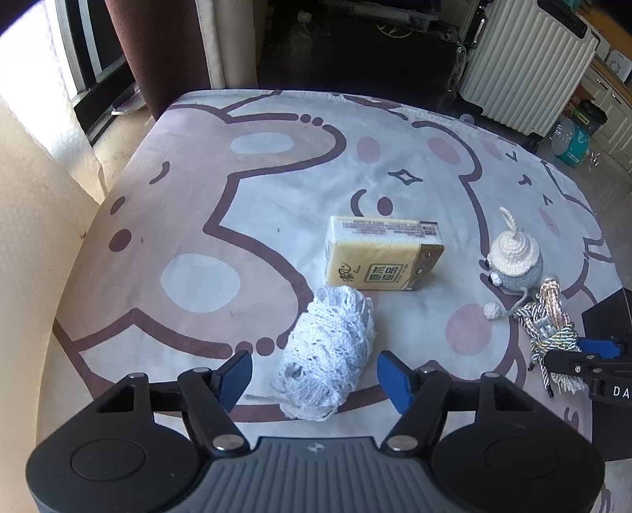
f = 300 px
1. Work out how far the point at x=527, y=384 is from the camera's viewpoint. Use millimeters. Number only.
192
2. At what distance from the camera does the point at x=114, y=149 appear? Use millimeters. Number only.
348
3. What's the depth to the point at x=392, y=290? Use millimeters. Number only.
215
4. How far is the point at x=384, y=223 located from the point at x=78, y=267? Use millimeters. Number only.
264
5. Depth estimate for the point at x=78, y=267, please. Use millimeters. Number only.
208
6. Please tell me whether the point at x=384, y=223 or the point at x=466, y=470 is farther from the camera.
point at x=384, y=223
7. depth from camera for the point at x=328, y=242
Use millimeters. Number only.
177
